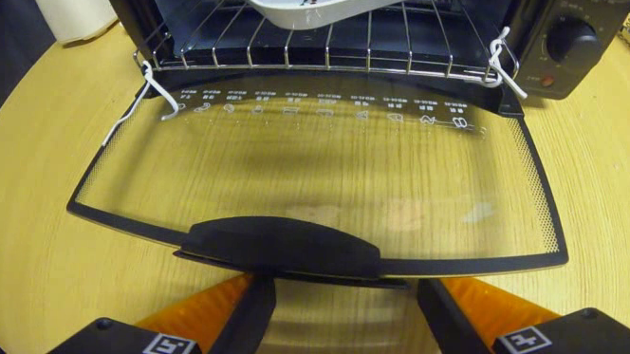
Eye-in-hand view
What depth does the camera see pixel (535,237) at (centimeters)? Number only. Answer: 15.1
how far away is pixel (424,233) from the camera in this shot
[centimeters] Number only. Answer: 16.5
How far from the camera would you say pixel (376,60) is (centimeters)? Number only. Answer: 18.1
Please report the distance between the lens and pixel (590,277). [centimeters] Number only. Answer: 13.1
I'd like the distance from the camera to pixel (199,222). [centimeters] Number only. Answer: 18.3
Compute the depth of pixel (496,120) in camera coordinates. [centimeters] Number only. Answer: 20.1
Depth to pixel (187,317), please. [centimeters] Number only. Answer: 10.3
